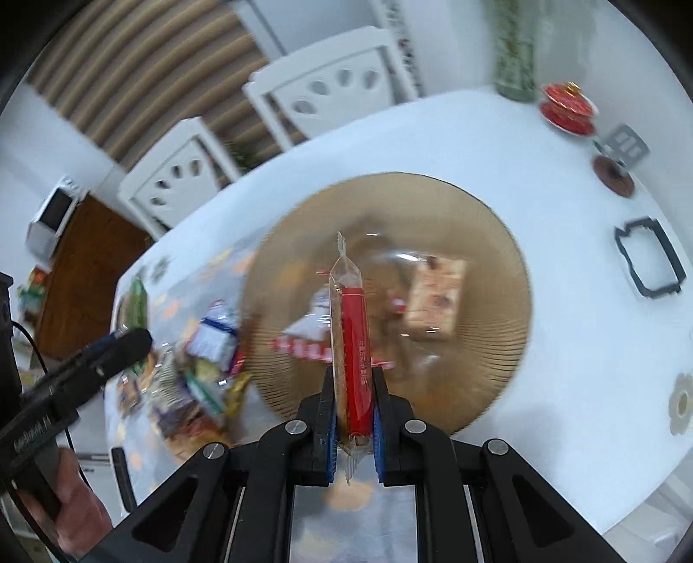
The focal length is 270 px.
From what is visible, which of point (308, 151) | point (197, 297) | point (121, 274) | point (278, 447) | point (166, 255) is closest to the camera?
point (278, 447)

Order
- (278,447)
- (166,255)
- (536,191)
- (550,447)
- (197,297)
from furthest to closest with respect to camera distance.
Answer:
(166,255), (197,297), (536,191), (550,447), (278,447)

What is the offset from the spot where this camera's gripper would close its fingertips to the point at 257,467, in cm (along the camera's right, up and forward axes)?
(-2.5, -0.6, -7.1)

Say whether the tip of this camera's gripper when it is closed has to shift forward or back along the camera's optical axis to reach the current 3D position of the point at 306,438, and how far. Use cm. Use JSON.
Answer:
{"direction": "back", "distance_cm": 5.8}

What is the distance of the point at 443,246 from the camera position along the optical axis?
0.255 metres

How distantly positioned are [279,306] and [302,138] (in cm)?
49.9

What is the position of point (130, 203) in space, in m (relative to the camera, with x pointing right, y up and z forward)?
(-0.673, 0.317, 0.576)

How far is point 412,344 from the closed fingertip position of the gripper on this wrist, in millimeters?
129

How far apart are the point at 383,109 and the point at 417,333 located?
1.921 feet

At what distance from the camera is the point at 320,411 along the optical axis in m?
0.082

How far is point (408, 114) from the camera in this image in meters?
0.409

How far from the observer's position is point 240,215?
451mm

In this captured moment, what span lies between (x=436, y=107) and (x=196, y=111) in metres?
1.517

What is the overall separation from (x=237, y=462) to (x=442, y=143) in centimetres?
46.3

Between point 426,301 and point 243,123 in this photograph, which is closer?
point 426,301

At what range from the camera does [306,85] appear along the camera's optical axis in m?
0.455

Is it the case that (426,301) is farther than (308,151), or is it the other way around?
(308,151)

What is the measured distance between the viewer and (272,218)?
1.357 ft

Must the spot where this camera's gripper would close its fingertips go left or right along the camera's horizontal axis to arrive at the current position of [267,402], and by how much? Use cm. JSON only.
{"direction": "left", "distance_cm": 6.7}

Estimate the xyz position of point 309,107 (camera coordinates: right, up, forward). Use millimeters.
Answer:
(-92, 471, 502)

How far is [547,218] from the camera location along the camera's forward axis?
259 millimetres

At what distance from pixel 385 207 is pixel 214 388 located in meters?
0.290

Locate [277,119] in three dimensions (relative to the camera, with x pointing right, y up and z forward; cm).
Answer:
(-16.7, 43.9, 50.3)

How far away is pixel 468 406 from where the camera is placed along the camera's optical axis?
0.575ft

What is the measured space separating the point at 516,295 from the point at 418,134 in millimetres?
344

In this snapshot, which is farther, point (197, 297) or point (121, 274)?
point (121, 274)

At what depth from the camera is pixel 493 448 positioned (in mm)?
62
